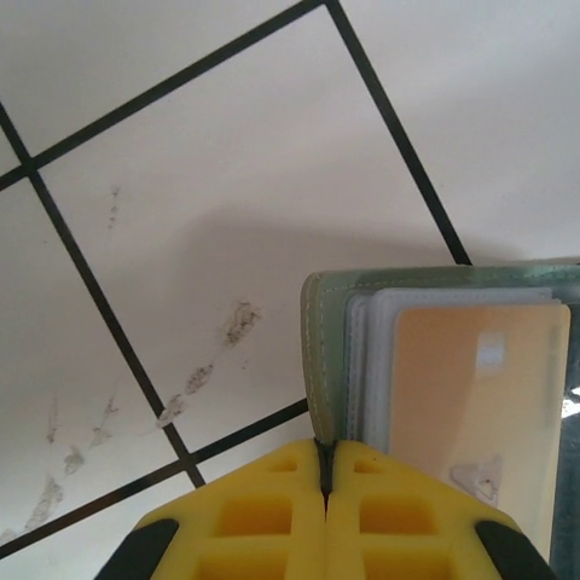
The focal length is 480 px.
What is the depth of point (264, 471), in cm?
7.8
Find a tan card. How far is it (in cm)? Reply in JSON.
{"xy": [476, 369], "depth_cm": 11.6}
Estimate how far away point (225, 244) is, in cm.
13.9
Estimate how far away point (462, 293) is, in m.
0.119
